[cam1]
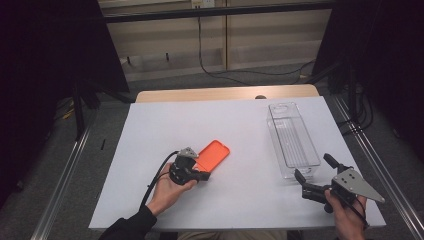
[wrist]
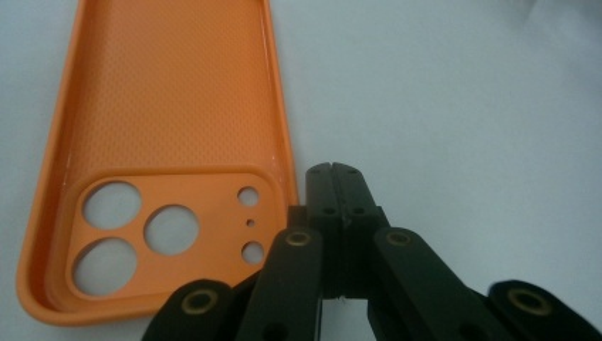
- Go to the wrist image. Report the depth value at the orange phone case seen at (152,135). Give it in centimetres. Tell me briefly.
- 9.8 cm or so.
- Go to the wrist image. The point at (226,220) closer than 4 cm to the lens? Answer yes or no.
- no
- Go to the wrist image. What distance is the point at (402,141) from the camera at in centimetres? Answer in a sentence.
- It's 15.0 cm away.
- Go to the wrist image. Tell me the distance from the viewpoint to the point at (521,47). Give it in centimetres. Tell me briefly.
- Roughly 21.3 cm from the viewpoint.
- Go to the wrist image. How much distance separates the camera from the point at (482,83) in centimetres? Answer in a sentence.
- It's about 18.6 cm away.
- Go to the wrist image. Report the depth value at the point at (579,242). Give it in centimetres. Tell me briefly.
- Somewhere near 15.8 cm.
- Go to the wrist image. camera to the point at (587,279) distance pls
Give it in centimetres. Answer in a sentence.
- The camera is 15.0 cm from the point at (587,279).
